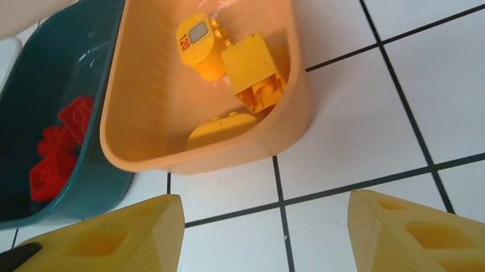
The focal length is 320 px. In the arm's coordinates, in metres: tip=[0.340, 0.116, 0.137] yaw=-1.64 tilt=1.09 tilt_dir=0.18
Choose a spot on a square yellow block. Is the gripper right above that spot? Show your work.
Square yellow block: at (253, 62)
Spot straight below the gripper: (356, 253)
Offset right in the image: about -0.031 m
Offset up in the image: about 0.106 m
Image right, in the arm's axes = (cos(yaw), sin(yaw)) = (cos(-1.64), sin(-1.64)) = (-0.069, -0.998)
Image up, in the arm's axes = (-sin(yaw), cos(yaw)) = (0.998, -0.069)
Move = offset right * image right + offset up * image up = -0.031 * (-0.069, -0.998) + 0.106 * (0.998, -0.069) = (0.108, 0.024) m
New position = tip + move = (0.340, 0.116) + (0.108, 0.024) = (0.448, 0.140) m
Length of the move = sqrt(0.108^2 + 0.024^2) = 0.111 m
Lined up (within 0.02 m)? 0.111 >= 0.02, so no
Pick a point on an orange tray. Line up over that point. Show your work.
Orange tray: at (121, 99)
Spot straight below the gripper: (356, 253)
Offset right in the image: about -0.160 m
Offset up in the image: about 0.119 m
Image right, in the arm's axes = (cos(yaw), sin(yaw)) = (cos(-1.64), sin(-1.64)) = (-0.069, -0.998)
Image up, in the arm's axes = (-sin(yaw), cos(yaw)) = (0.998, -0.069)
Move = offset right * image right + offset up * image up = -0.160 * (-0.069, -0.998) + 0.119 * (0.998, -0.069) = (0.130, 0.151) m
New position = tip + move = (0.340, 0.116) + (0.130, 0.151) = (0.470, 0.267) m
Length of the move = sqrt(0.130^2 + 0.151^2) = 0.199 m
Lined up before the move (within 0.02 m)? 0.199 >= 0.02, so no
